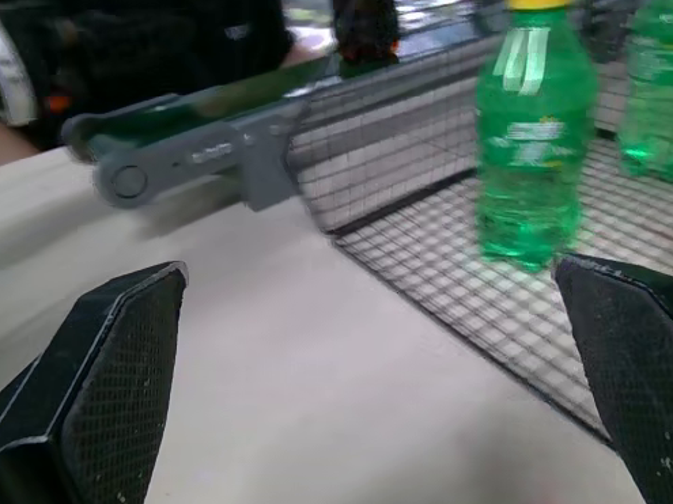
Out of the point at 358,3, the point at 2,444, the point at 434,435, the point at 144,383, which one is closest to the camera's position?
the point at 2,444

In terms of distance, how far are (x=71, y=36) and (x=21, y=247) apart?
0.606ft

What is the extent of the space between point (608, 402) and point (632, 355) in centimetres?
1.2

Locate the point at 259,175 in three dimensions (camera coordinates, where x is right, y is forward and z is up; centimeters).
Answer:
(-5.7, 39.3, 5.6)

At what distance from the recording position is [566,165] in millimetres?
276

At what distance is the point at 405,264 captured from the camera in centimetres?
33.0

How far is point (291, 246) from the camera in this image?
0.360 m

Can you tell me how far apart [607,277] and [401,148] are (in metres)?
0.371

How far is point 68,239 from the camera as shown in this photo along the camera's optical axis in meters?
0.404

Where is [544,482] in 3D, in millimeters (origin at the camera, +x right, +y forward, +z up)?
(78, 201, -86)

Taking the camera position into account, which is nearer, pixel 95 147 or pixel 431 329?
pixel 431 329

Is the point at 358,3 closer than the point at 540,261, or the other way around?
the point at 540,261

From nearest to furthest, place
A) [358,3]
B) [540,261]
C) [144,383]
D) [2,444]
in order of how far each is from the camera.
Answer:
[2,444] < [144,383] < [540,261] < [358,3]

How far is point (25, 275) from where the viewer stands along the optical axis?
371 mm

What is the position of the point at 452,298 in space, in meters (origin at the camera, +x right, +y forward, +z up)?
(0.063, 0.297, -0.025)

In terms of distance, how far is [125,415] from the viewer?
0.072m

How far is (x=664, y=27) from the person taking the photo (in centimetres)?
32.4

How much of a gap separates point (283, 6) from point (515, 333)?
0.891 m

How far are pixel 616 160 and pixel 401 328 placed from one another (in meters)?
0.236

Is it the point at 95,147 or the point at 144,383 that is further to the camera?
the point at 95,147

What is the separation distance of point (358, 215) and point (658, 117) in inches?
8.13

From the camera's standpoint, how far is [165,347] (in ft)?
0.294

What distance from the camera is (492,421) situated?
0.227 metres
